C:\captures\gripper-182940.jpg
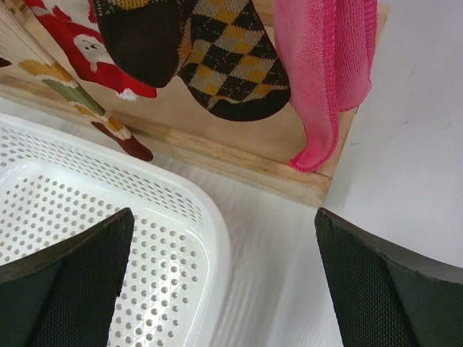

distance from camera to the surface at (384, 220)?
about 30.3 cm
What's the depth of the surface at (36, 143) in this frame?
about 33.6 cm
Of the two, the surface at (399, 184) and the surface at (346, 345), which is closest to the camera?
the surface at (346, 345)
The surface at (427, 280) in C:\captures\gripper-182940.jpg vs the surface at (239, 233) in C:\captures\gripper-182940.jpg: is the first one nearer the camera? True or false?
true
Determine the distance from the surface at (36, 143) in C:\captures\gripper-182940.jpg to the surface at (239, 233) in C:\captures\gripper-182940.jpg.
about 24.3 cm
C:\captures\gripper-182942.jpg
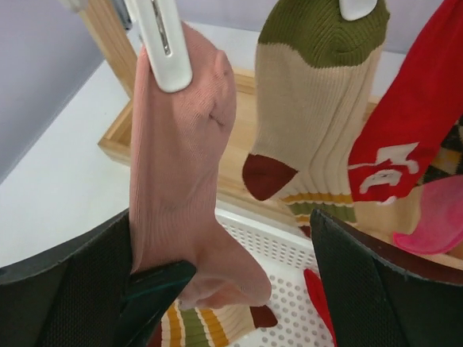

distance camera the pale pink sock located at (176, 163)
about 13.0 cm
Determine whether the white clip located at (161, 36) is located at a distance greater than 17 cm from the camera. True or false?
false
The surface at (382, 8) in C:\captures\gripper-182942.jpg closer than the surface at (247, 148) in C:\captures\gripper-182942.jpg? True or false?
true
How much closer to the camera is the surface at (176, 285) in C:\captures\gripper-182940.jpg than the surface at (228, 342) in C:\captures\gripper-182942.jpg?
8.3 cm
